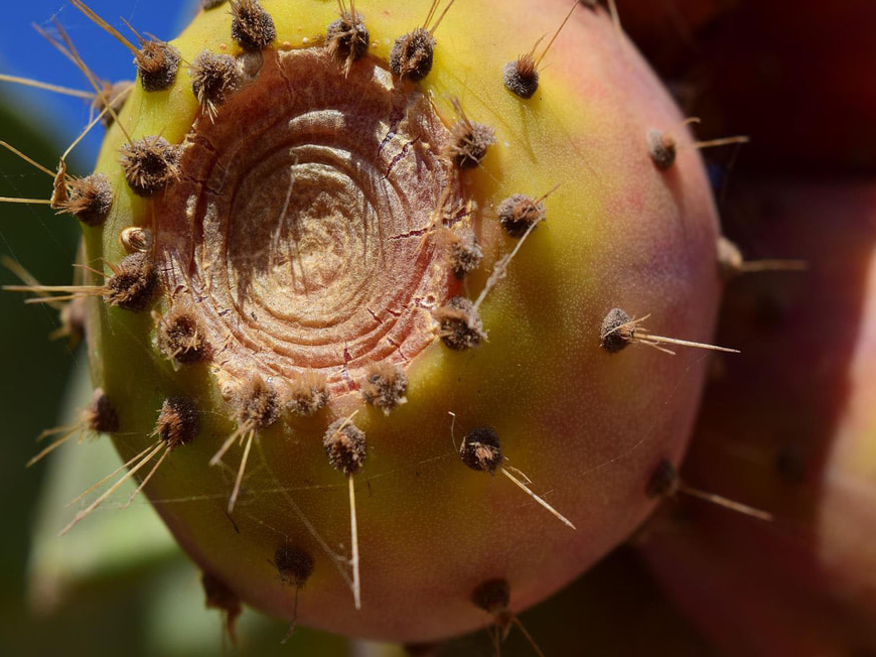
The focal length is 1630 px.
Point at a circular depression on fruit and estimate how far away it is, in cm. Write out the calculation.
Position in the image: (311, 221)
Edges: (273, 376), (356, 62)
Span in the image = √((356 − 273)² + (376 − 62)²) = 325 px
True span ≈ 2.4 cm
Depth = focal length × true span / span in the image = 1630 × 2.4 / 325 = 12.0 cm
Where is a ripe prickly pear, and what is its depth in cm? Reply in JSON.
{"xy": [394, 287], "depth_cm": 11.9}
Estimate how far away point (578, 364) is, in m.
0.121
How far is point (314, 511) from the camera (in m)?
0.120
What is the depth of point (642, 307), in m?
0.125
